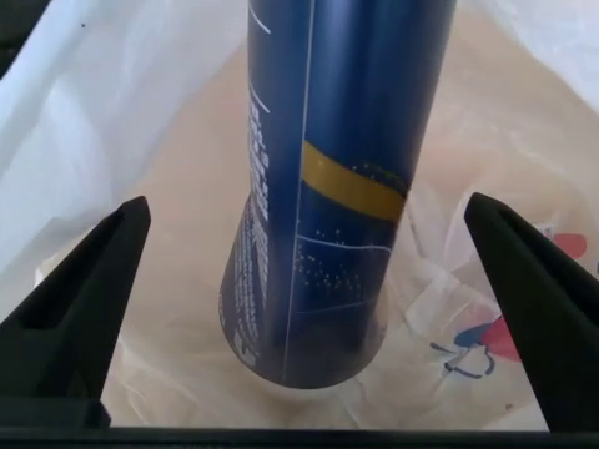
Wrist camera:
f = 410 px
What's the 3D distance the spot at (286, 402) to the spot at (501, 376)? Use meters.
0.073 m
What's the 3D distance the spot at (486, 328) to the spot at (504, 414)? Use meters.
0.031 m
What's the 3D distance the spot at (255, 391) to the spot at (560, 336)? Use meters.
0.098 m
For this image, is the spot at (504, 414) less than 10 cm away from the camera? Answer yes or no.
no
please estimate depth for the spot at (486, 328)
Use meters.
0.152 m
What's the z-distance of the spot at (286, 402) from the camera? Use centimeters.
13.8 cm
